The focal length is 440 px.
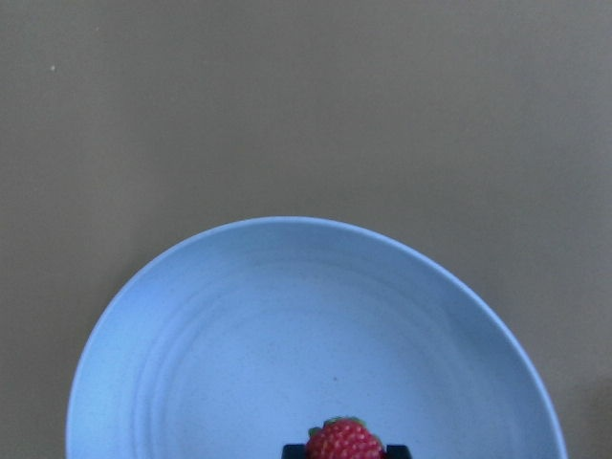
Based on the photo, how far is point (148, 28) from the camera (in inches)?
9.26

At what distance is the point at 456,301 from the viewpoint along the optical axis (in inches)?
7.46

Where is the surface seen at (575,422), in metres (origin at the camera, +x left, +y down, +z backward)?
(-0.118, 0.085, -0.193)

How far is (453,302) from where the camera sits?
0.190 metres

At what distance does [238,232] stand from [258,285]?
0.101 feet

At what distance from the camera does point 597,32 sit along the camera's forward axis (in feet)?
0.621

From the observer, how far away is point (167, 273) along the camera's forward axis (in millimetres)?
210

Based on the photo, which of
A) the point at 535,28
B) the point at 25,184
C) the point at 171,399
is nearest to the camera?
the point at 535,28

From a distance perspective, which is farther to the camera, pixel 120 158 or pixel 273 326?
pixel 120 158

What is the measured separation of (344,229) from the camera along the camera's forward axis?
0.633 feet

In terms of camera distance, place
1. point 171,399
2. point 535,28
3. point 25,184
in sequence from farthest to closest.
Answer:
point 25,184, point 171,399, point 535,28

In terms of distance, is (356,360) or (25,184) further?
(25,184)

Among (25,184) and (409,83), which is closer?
(409,83)

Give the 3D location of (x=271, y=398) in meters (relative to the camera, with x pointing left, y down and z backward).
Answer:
(0.018, 0.084, -0.219)

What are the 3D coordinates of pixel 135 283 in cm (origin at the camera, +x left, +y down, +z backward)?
(8.1, 2.6, -20.8)

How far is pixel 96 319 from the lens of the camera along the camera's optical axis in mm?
245

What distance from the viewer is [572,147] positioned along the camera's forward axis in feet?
0.630

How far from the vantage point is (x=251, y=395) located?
0.221 m

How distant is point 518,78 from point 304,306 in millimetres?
142

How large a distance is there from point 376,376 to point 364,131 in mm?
116

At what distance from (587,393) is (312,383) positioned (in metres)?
0.122

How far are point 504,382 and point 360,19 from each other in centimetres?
17.7

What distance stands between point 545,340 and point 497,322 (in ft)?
0.100
